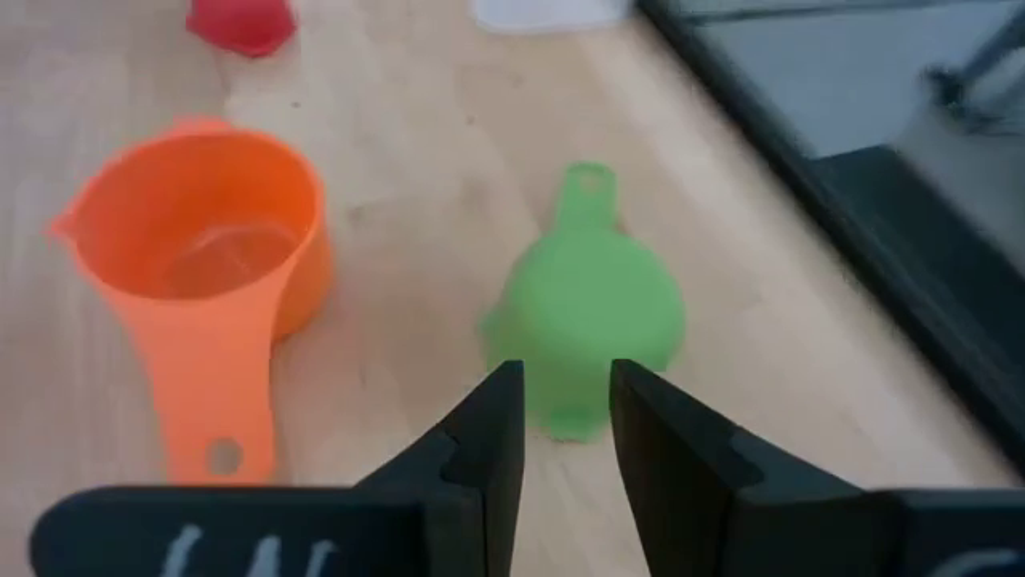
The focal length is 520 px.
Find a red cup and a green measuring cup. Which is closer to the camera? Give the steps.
Red cup: pixel (247, 26), depth ≈ 29.7 cm
Green measuring cup: pixel (588, 310), depth ≈ 18.3 cm
Compare the depths: 18.3 < 29.7
Answer: green measuring cup
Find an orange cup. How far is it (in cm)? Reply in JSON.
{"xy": [194, 231], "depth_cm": 22.1}
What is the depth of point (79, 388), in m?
0.193
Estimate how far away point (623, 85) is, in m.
0.335
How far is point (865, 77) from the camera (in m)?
1.884
